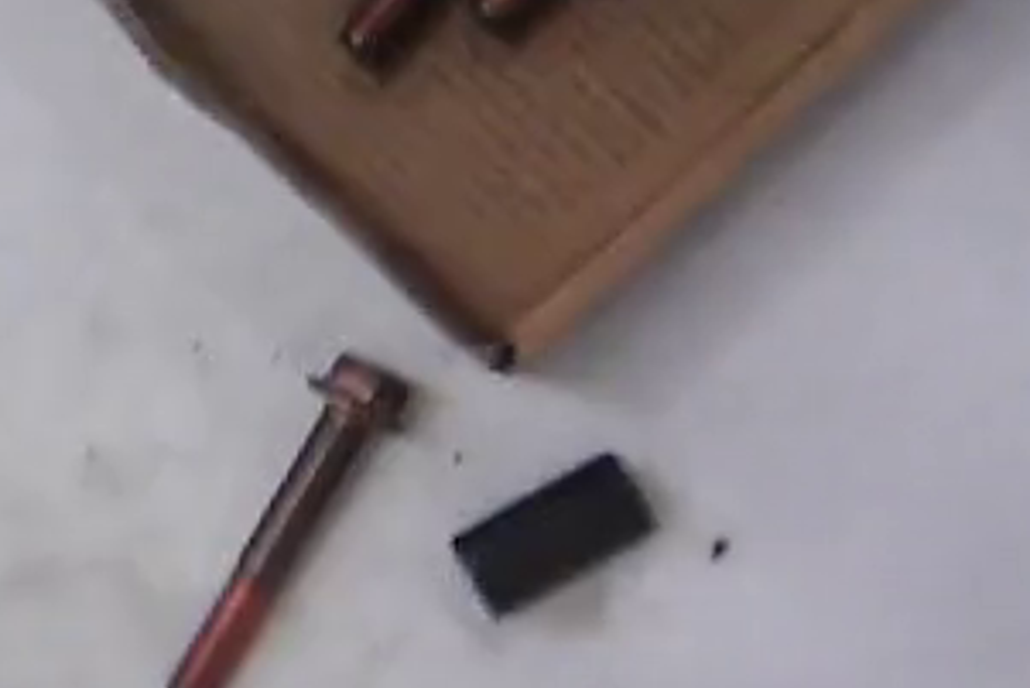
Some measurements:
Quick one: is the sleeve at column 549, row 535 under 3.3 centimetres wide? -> yes
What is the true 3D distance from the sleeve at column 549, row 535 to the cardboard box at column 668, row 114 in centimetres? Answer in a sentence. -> That's roughly 8 centimetres.
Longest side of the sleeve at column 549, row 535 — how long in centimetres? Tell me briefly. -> Roughly 3 centimetres.
